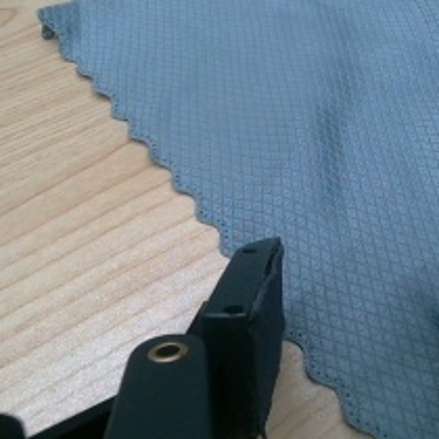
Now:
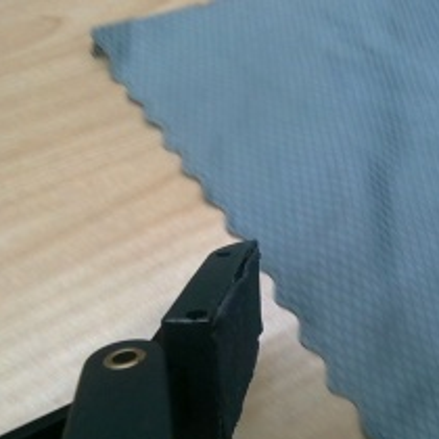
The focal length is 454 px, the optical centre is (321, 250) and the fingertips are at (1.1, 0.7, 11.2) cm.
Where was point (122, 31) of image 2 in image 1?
[71, 11]
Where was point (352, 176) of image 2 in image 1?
[300, 124]
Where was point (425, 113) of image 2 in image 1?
[379, 59]
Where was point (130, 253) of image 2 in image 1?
[78, 222]
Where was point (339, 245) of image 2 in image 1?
[286, 190]
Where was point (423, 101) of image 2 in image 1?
[377, 47]
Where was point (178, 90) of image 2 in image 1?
[128, 62]
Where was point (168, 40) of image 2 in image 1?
[118, 16]
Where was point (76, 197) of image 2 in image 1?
[26, 173]
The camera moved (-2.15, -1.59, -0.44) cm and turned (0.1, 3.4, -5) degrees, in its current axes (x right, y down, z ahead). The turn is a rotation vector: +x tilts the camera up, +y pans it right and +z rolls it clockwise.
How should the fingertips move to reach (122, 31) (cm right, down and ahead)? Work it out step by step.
Match in image 1: (71, 11)
Lens distortion: small
Corrected for the turn = (71, 11) rotated by (-0.1, -3.4, 5) degrees = (58, -19)
Disparity in x = 58 - 122 = -64 px
Pixels from centre = 58 - 321 = -263 px
Depth = (focal length * move right - pixels from centre * move ahead) / disparity = (454 * (-2.15) - (-263) * (-0.44)) / (-64) = (-976.1 - 115.72) / (-64) = -1091.82 / (-64) = 17.1 cm
Right of the camera = (x - centre x) * depth / focal length = (122 - 321) * 17.1 / 454 = -7.5 cm
Down from the camera = (y - centre y) * depth / focal length = (31 - 250) * 17.1 / 454 = -8.2 cm
From the fingertips = (right, down, depth) - fingertips = (-7.5, -8.2, 17.1) - (1.1, 0.7, 11.2) = (-8.6, -8.9, 5.9) cm
Between the fingers? no
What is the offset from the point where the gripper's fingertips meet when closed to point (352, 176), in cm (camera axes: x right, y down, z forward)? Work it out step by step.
Match in image 1: (300, 124)
Lens distortion: small
Corrected for the turn = (300, 124) rotated by (-0.1, -3.4, 5) degrees = (284, 122)
Disparity in x = 284 - 352 = -68 px
Pixels from centre = 284 - 321 = -37 px
Depth = (focal length * move right - pixels from centre * move ahead) / disparity = (454 * (-2.15) - (-37) * (-0.44)) / (-68) = (-976.1 - 16.28) / (-68) = -992.38 / (-68) = 14.6 cm
Right of the camera = (x - centre x) * depth / focal length = (352 - 321) * 14.6 / 454 = 1.0 cm
Down from the camera = (y - centre y) * depth / focal length = (176 - 250) * 14.6 / 454 = -2.4 cm
From the fingertips = (right, down, depth) - fingertips = (1.0, -2.4, 14.6) - (1.1, 0.7, 11.2) = (-0.1, -3.1, 3.4) cm
Between the fingers? no
